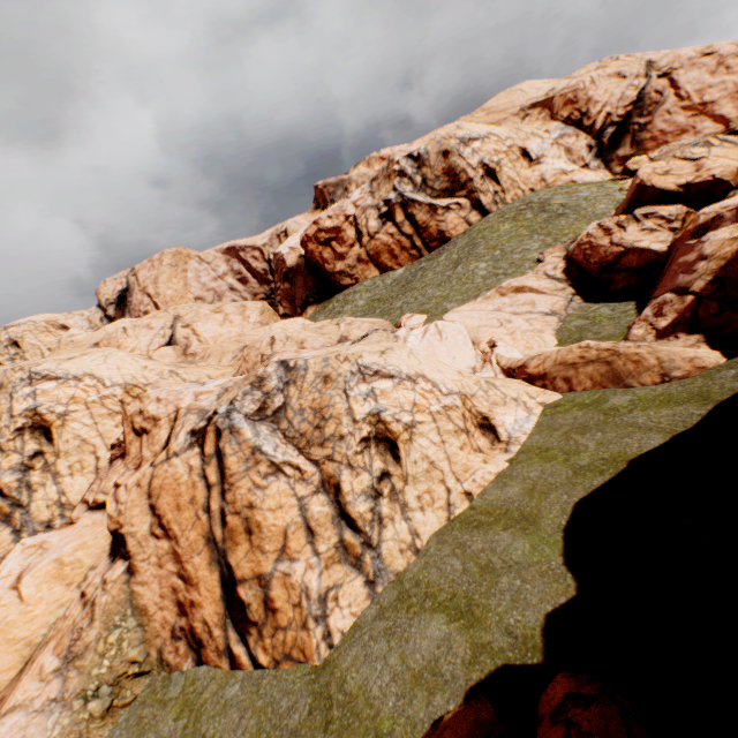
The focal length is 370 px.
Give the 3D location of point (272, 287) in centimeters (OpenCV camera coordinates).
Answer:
(-1921, -1622, 7362)

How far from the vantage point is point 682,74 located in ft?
170

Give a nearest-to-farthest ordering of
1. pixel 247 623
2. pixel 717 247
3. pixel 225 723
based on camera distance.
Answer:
pixel 225 723 → pixel 247 623 → pixel 717 247

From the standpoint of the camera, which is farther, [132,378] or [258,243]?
[258,243]

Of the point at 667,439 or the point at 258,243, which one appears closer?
the point at 667,439

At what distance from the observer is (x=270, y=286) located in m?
73.8

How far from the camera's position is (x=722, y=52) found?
5059cm

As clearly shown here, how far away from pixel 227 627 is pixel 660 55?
81.7 meters

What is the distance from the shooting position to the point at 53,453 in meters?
24.9

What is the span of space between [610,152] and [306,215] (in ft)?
171

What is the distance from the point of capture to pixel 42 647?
1273 centimetres

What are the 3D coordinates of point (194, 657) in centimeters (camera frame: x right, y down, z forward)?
(-573, 947, 1209)

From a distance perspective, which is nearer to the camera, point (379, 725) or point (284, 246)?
point (379, 725)

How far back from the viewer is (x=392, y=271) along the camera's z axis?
5138 cm

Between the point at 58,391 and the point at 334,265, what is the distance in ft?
121

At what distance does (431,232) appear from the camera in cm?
4866

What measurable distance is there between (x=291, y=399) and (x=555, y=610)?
9.90m

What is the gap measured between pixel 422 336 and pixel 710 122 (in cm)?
6372

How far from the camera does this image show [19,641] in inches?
524

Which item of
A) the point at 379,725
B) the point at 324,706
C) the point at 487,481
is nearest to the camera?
the point at 379,725

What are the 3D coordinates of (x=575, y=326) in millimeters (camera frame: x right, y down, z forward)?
(11788, -2397, 21016)

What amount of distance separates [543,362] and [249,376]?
1300 centimetres

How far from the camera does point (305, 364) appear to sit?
46.1ft
